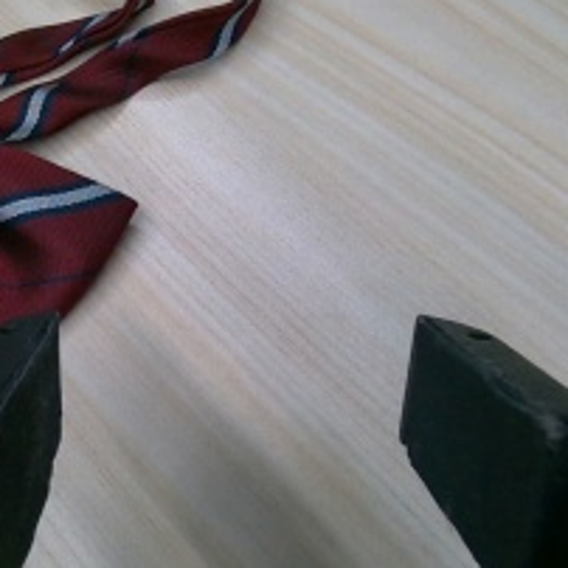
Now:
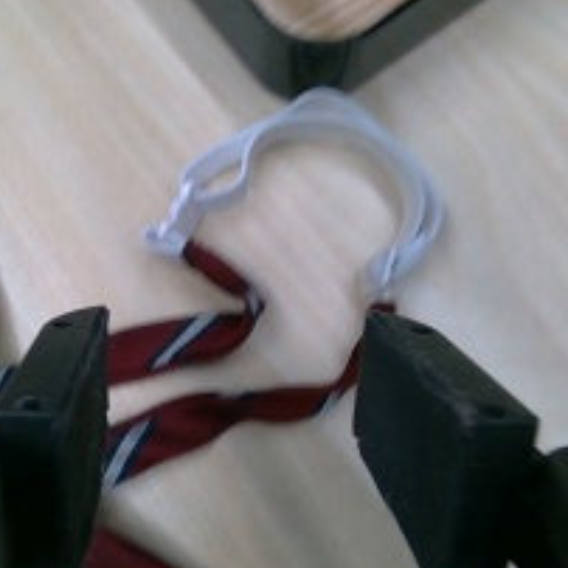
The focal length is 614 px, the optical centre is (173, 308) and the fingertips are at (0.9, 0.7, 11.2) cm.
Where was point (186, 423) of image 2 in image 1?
[96, 78]
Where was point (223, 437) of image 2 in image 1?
[131, 103]
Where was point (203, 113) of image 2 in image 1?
out of view
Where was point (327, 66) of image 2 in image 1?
out of view
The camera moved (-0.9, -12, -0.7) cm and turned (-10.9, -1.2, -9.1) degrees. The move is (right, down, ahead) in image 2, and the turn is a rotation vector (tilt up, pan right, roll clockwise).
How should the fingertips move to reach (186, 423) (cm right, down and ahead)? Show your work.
Same point in image 1: (96, 78)
Lens distortion: small
Corrected for the turn = (96, 78) rotated by (10.9, 1.2, 9.1) degrees = (153, -76)
Shift in y = -76 - 423 = -499 px
Pixels from centre = -76 - 308 = -384 px
Depth = (focal length * move down - pixels from centre * move ahead) / shift = (614 * (-12) - (-384) * (-0.7)) / (-499) = (-7368 - 268.8) / (-499) = -7636.8 / (-499) = 15.3 cm
Right of the camera = (x - centre x) * depth / focal length = (186 - 173) * 15.3 / 614 = 0.3 cm
Down from the camera = (y - centre y) * depth / focal length = (423 - 308) * 15.3 / 614 = 2.9 cm
From the fingertips = (right, down, depth) - fingertips = (0.3, 2.9, 15.3) - (0.9, 0.7, 11.2) = (-0.6, 2.2, 4.1) cm
If I closed now, would that point be between the fingertips? no
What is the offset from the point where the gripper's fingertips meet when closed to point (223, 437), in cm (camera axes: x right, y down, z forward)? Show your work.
Same point in image 1: (131, 103)
Lens distortion: small
Corrected for the turn = (131, 103) rotated by (10.9, 1.2, 9.1) degrees = (186, -40)
Shift in y = -40 - 437 = -477 px
Pixels from centre = -40 - 308 = -348 px
Depth = (focal length * move down - pixels from centre * move ahead) / shift = (614 * (-12) - (-348) * (-0.7)) / (-477) = (-7368 - 243.6) / (-477) = -7611.6 / (-477) = 16.0 cm
Right of the camera = (x - centre x) * depth / focal length = (223 - 173) * 16.0 / 614 = 1.3 cm
Down from the camera = (y - centre y) * depth / focal length = (437 - 308) * 16.0 / 614 = 3.4 cm
From the fingertips = (right, down, depth) - fingertips = (1.3, 3.4, 16.0) - (0.9, 0.7, 11.2) = (0.4, 2.7, 4.8) cm
If I closed now, would that point be between the fingertips? no
